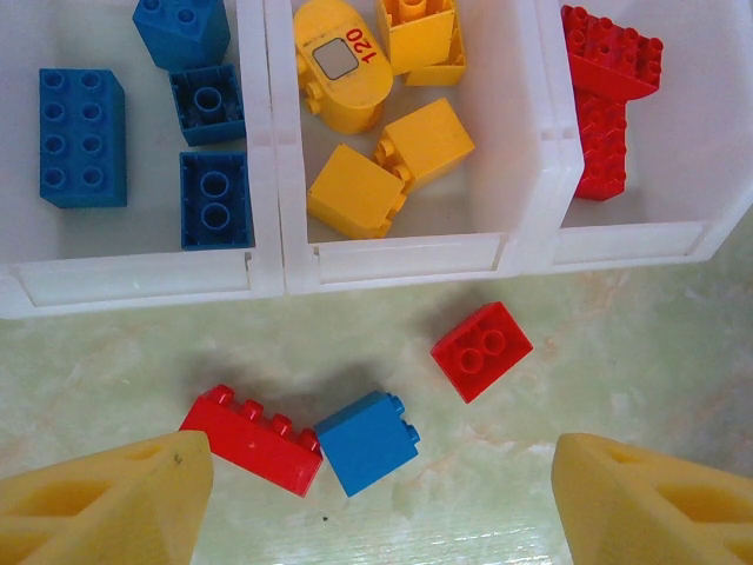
Prompt: Is pulling the blue brick @ column 368, row 441 to the left in the photo a way to move it away from the long red brick @ column 251, row 438?
Response: No

Prompt: Taking x to grow rightward, would the offset dx = x_object - x_centre for the long red brick @ column 251, row 438 be negative or positive?
Response: Negative

Prompt: To slide the blue brick @ column 368, row 441 horizontally in the image until it touches the small red brick @ column 481, row 350, which way does the blue brick @ column 368, row 441 move, left or right?
Response: Right

Prompt: Suppose a haze effect is added that grows stronger toward the bottom of the picture; which of the long red brick @ column 251, row 438 or the small red brick @ column 481, row 350 looks hazier?
Response: The long red brick

Prompt: Cropping slivers off the image's lower edge, which object is lost sooner, the small red brick @ column 481, row 350 or the blue brick @ column 368, row 441?
Response: The blue brick

Prompt: From the wrist camera's view, if the gripper slides right, is it moving away from or toward the small red brick @ column 481, row 350?
Response: Toward

